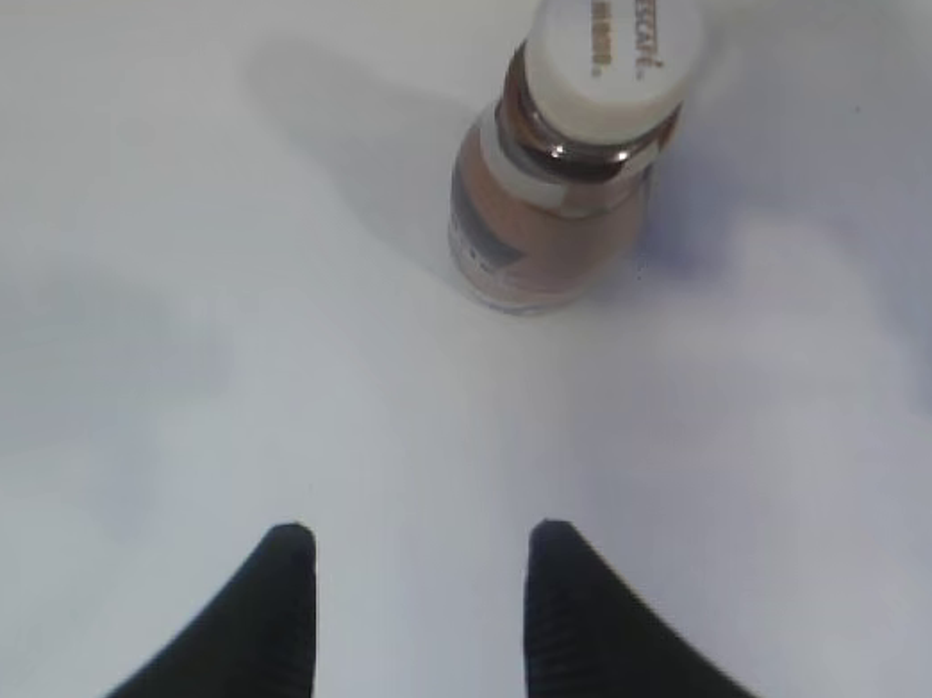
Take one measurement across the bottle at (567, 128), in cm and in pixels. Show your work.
Actual size ~ 3.8 cm
Edges: (494, 103), (655, 158)
Apparent size = sqrt((655 - 494)**2 + (158 - 103)**2) = 170 px
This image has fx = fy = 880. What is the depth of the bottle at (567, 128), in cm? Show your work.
Distance = focal length * actual size / apparent size = 880 * 3.8 / 170 = 19.7 cm
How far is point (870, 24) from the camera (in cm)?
33.0
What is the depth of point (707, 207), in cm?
32.5
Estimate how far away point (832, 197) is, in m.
0.32
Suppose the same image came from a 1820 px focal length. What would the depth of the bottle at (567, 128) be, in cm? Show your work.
Distance = focal length * actual size / apparent size = 1820 * 3.8 / 170 = 40.7 cm
